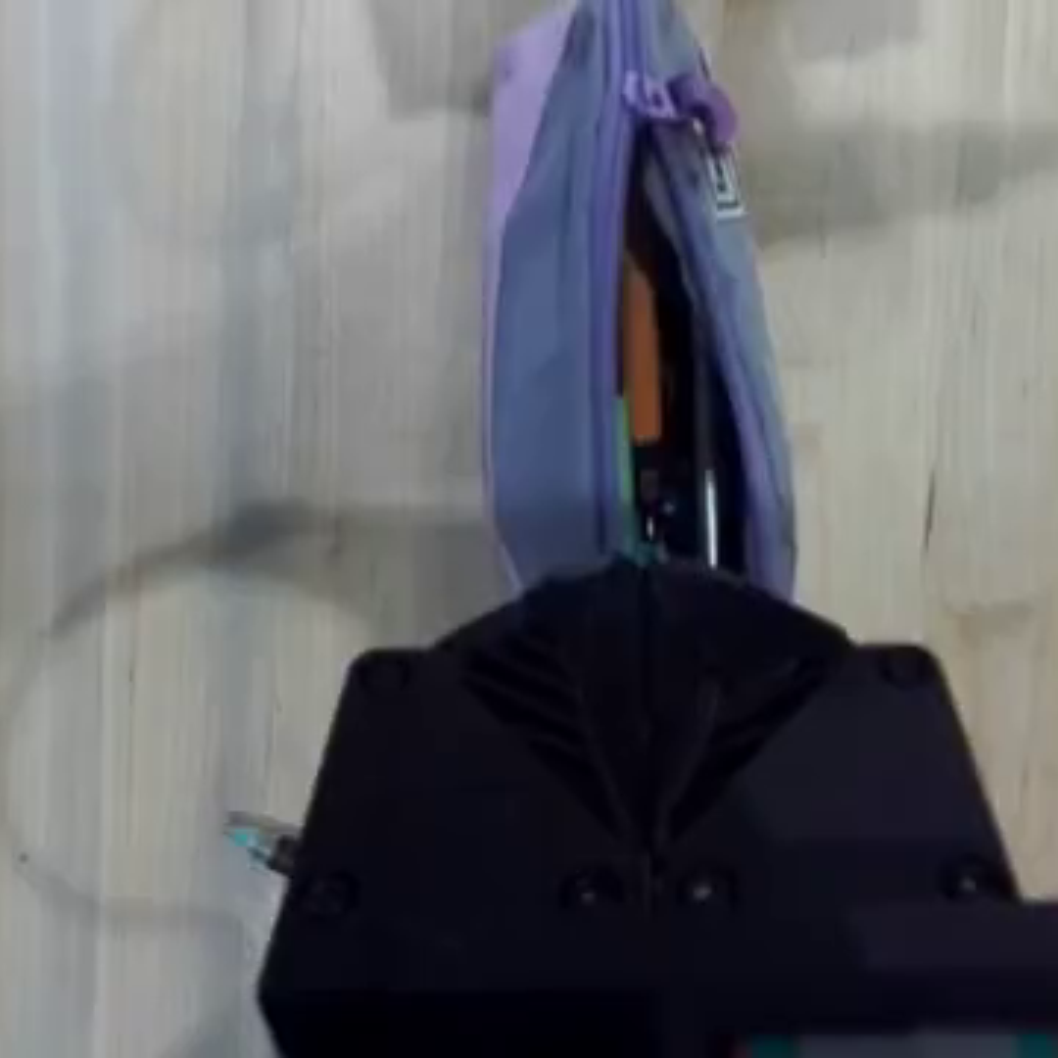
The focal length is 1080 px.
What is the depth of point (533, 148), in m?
0.313
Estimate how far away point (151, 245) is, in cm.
33.9
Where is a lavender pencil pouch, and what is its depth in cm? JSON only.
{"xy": [639, 465], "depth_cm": 28.8}
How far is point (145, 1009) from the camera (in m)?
0.353
